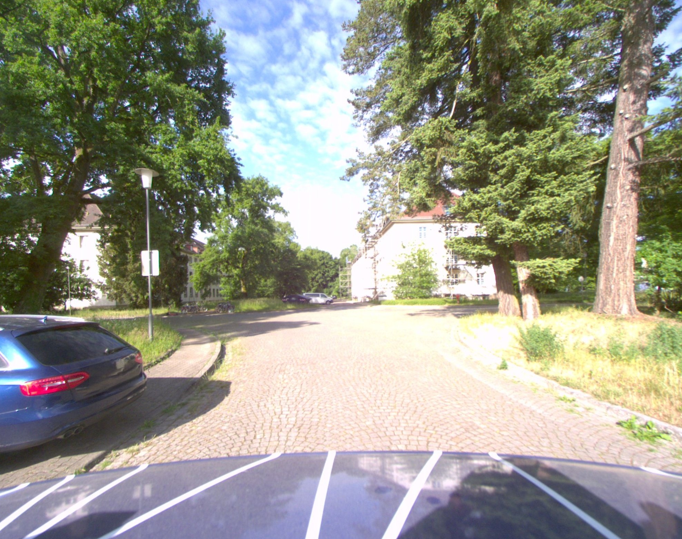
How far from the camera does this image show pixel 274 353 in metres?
9.10

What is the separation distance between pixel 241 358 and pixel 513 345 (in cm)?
721

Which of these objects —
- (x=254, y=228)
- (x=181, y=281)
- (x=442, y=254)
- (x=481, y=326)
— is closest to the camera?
(x=481, y=326)

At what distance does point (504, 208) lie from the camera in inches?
407

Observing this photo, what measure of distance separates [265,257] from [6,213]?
38.6 metres

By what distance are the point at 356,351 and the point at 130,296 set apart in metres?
35.3

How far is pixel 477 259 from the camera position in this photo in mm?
12307

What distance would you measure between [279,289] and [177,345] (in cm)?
5572

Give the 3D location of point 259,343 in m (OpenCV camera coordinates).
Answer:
(-3.00, 2.71, 11.19)

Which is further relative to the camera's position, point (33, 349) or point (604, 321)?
point (604, 321)

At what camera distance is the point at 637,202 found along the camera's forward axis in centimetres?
1238

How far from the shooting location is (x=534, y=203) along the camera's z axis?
33.5 feet

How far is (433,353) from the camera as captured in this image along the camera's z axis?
860 centimetres

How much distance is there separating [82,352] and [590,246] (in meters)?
19.6

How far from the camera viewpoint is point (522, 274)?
1118cm

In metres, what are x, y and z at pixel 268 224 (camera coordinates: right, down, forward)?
(-12.37, -7.44, 53.39)

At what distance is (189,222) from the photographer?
25.7 metres

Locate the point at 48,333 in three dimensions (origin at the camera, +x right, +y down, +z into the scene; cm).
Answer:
(-365, 80, 375)

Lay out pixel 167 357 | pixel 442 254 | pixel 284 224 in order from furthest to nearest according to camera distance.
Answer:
1. pixel 284 224
2. pixel 442 254
3. pixel 167 357

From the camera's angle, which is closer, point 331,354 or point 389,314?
point 331,354

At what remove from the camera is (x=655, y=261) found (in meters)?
9.94

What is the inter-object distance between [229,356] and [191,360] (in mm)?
1157

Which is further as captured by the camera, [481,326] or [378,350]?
[481,326]
